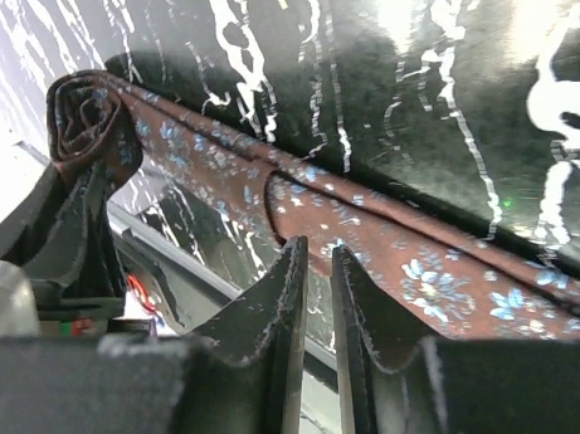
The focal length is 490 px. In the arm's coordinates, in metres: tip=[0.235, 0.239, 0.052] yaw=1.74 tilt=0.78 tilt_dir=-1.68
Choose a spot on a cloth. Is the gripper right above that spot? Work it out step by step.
Cloth: at (467, 287)
Going straight down, the gripper lands at: (394, 194)
Gap right in the image ≈ 0.034 m
Gap up in the image ≈ -0.018 m
Image right, in the arm's axes = (cos(yaw), sin(yaw)) = (cos(1.74), sin(1.74)) = (-0.168, 0.986)
Image up, in the arm's axes = (-sin(yaw), cos(yaw)) = (-0.986, -0.168)
Move = gap right · image right + gap up · image up = 0.034 · (-0.168, 0.986) + (-0.018) · (-0.986, -0.168) = (0.012, 0.037) m
Goal = tip + move = (0.235, 0.239) + (0.012, 0.037) = (0.247, 0.276) m
Length of the move = √(0.012² + 0.037²) = 0.039 m
Lined up (within 0.02 m)? 0.039 ≥ 0.02, so no
